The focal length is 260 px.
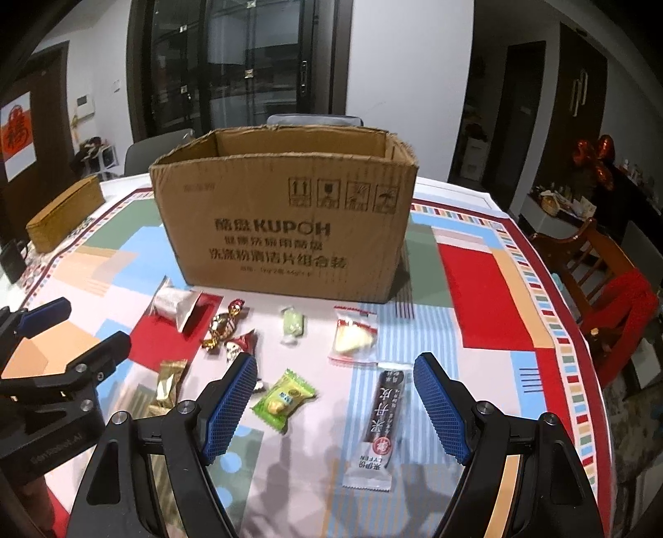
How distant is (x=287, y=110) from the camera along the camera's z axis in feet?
3.908

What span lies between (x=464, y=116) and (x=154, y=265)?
12.271ft

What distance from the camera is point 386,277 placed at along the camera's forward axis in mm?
232

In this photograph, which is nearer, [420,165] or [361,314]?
[361,314]

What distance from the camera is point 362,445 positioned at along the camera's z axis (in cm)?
15.4

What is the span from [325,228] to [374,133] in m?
0.157

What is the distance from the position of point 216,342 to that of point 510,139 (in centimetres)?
325.5

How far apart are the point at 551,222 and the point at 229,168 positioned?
7.578 ft

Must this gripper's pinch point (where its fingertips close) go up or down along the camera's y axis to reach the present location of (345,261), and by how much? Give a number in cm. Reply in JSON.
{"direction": "up", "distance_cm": 5.7}

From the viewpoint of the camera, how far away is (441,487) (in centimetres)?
13.1

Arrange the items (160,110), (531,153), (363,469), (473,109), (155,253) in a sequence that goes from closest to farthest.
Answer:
(363,469) < (155,253) < (160,110) < (531,153) < (473,109)

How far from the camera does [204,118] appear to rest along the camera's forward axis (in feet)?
3.985

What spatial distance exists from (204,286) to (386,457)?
24.6 cm

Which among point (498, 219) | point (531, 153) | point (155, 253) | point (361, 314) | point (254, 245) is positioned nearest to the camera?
point (254, 245)

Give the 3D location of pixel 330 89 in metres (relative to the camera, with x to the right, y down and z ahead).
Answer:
(-0.021, -0.988, 1.015)

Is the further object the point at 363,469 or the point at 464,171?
the point at 464,171

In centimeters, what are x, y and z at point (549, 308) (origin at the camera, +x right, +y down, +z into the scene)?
(30.2, 3.4, 26.5)

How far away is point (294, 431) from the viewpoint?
0.166 metres

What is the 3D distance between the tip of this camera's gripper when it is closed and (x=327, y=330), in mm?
106

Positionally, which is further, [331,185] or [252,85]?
[252,85]

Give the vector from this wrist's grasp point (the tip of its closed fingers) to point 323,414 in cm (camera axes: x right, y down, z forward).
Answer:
(-1.0, 6.2, 4.8)

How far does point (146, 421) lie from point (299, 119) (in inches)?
37.09

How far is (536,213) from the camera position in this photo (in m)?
1.595

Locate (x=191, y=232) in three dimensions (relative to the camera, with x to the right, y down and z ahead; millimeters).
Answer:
(-134, -49, 208)

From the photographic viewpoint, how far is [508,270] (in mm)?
319

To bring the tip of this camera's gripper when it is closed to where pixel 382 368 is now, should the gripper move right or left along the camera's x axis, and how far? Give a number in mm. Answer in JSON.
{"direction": "right", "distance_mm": 40}

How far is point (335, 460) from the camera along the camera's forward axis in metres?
0.151
